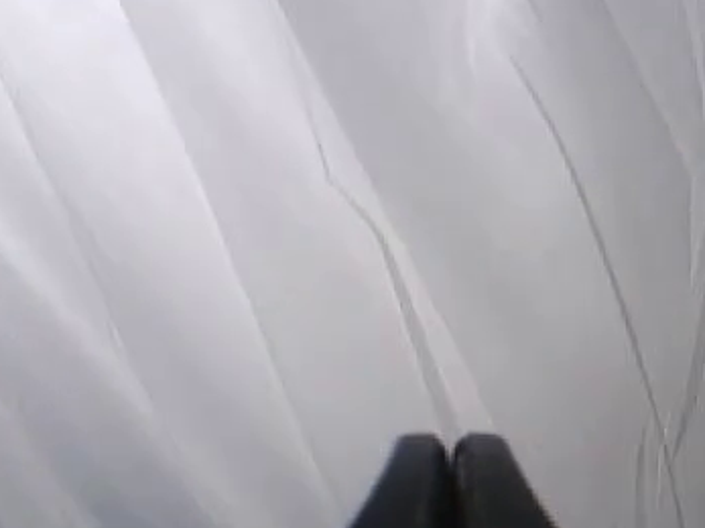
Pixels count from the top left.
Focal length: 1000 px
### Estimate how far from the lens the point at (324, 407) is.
About 84.8 centimeters from the camera.

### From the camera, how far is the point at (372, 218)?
It's 83.6 centimeters away.

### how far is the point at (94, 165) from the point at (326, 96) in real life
About 20.3 centimeters apart.

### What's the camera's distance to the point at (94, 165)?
I'd say 86.4 centimeters.

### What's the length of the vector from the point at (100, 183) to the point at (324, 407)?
Straight line: 26.6 centimeters.

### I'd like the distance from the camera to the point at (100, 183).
Somewhere near 86.4 centimeters.

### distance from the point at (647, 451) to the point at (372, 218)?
Somewhere around 29.9 centimeters.

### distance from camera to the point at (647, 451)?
Roughly 81.5 centimeters.

